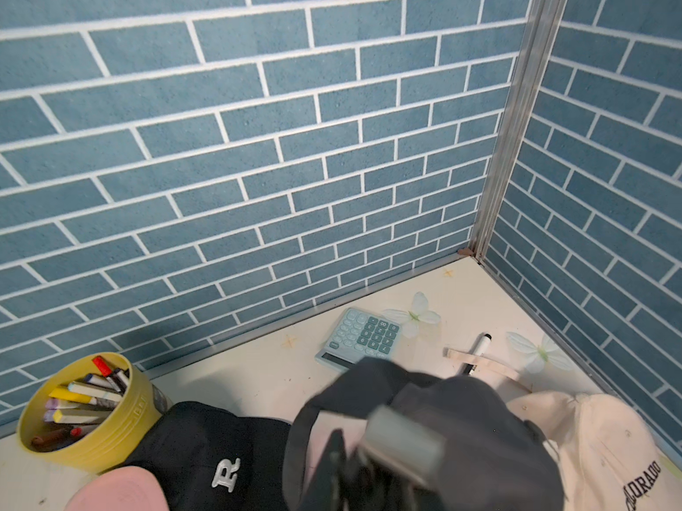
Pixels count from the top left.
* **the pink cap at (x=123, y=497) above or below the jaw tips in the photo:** Below.
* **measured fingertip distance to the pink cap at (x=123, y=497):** 42.8 cm.
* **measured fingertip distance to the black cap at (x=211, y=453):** 38.4 cm.
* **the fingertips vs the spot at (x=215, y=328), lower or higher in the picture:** Lower.
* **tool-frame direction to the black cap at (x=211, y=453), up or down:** Down.
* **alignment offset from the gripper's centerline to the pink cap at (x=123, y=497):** Left by 28.5 cm, then down by 29.0 cm.
